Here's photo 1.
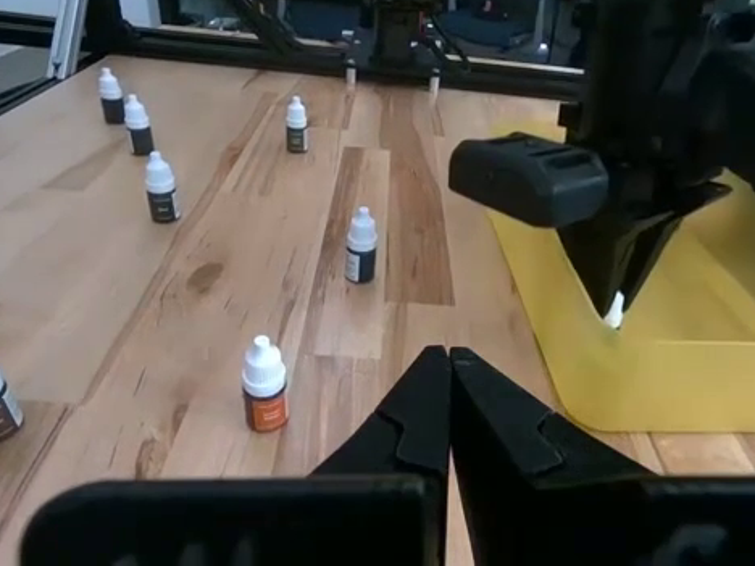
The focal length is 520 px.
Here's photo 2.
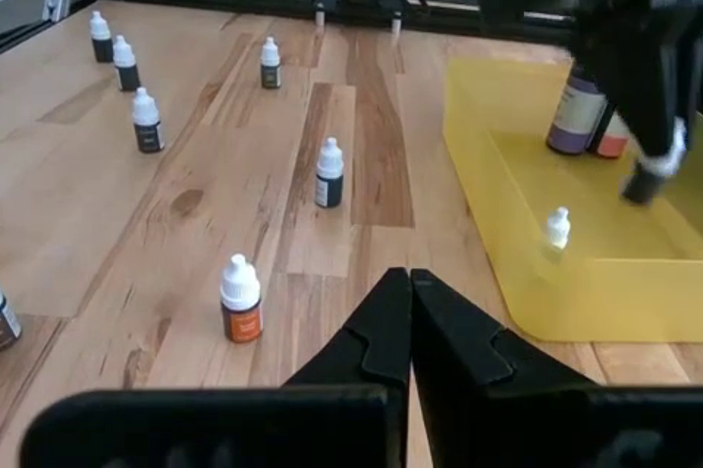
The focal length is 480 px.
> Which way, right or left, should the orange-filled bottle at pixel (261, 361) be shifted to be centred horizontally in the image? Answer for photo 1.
right
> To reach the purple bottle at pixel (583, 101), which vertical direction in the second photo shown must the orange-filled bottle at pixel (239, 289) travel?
up
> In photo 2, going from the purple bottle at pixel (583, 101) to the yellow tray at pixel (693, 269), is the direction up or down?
down
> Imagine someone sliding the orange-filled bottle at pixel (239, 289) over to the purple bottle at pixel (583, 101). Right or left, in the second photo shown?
right
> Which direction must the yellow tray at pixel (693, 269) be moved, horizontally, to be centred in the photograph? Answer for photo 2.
left
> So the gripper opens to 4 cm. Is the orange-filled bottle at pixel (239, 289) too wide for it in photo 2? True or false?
False.
